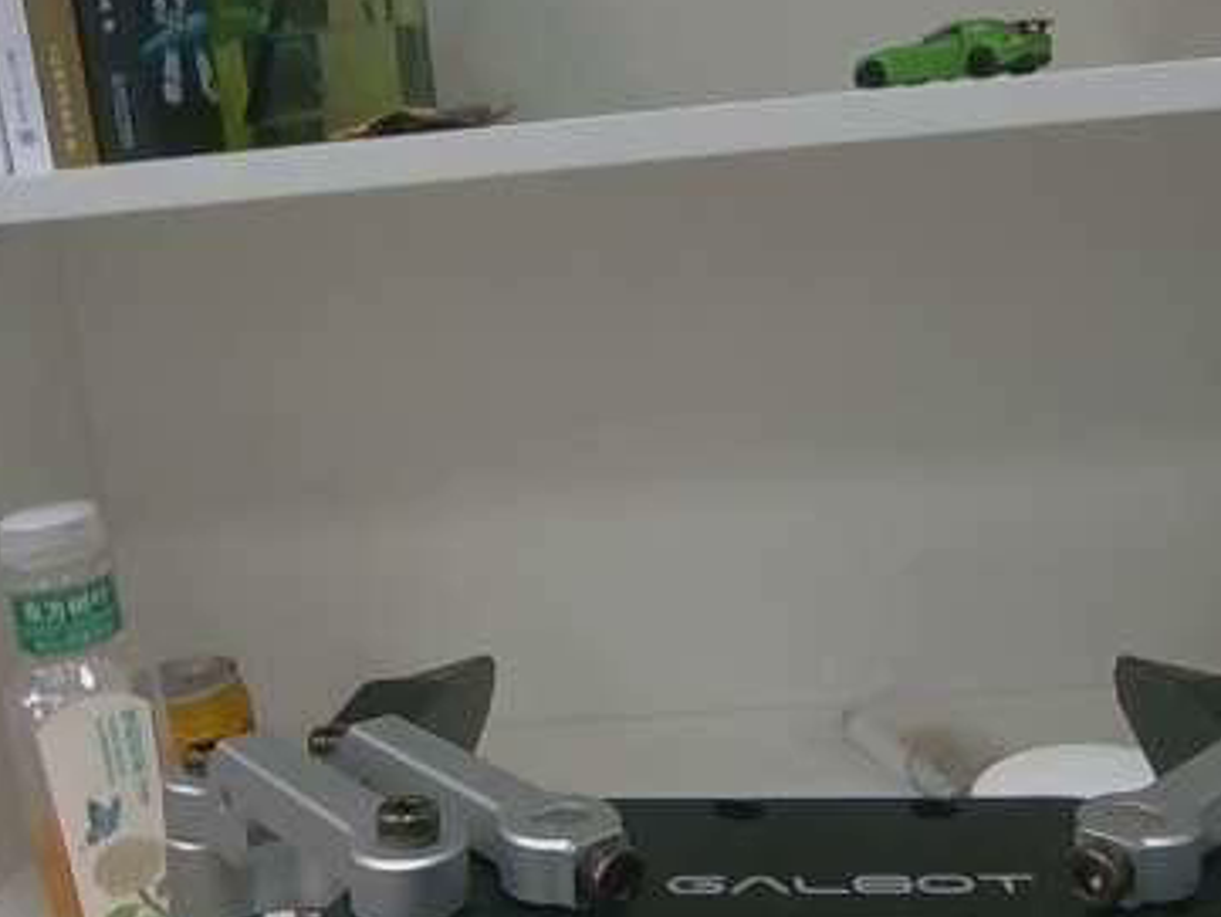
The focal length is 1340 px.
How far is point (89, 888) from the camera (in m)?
0.56
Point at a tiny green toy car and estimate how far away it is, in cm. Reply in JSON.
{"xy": [972, 45], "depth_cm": 51.8}
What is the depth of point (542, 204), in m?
0.74
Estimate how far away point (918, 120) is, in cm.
48.5
